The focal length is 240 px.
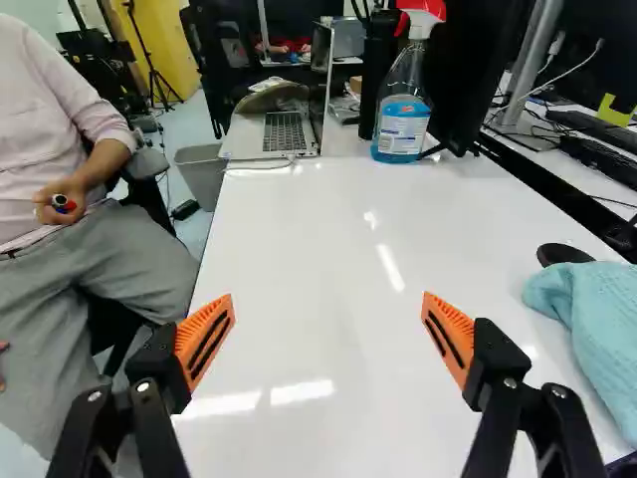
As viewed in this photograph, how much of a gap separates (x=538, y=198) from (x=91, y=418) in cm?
61.0

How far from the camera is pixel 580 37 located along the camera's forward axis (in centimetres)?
47.3

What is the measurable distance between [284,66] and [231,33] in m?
0.642

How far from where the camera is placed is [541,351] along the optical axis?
232 mm

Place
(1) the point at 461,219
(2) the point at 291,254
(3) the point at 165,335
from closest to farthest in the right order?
1. (3) the point at 165,335
2. (2) the point at 291,254
3. (1) the point at 461,219

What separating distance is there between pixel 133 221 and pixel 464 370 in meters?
0.764

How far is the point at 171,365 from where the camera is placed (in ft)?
0.366

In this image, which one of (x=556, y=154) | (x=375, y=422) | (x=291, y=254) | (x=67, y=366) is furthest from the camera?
(x=556, y=154)

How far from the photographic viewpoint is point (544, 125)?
0.686 metres

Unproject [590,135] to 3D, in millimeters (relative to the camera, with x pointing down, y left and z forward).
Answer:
(-326, -766, 657)

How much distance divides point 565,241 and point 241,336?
0.468 metres

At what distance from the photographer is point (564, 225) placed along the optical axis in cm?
37.6

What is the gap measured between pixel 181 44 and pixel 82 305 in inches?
178.12

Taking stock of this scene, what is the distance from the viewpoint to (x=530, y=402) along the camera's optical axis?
10.1 centimetres

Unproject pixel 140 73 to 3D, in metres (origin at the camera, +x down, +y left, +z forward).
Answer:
(-2.199, 2.323, 2.915)

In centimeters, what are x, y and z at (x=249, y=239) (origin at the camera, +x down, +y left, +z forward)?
(-1.3, 11.1, 34.4)

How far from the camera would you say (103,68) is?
2.328 m

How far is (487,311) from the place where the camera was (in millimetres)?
264

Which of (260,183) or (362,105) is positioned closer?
(260,183)

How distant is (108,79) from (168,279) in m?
3.234

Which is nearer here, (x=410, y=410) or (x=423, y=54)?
(x=410, y=410)

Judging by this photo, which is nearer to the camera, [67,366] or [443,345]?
[443,345]

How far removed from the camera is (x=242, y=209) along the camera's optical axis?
0.396 meters
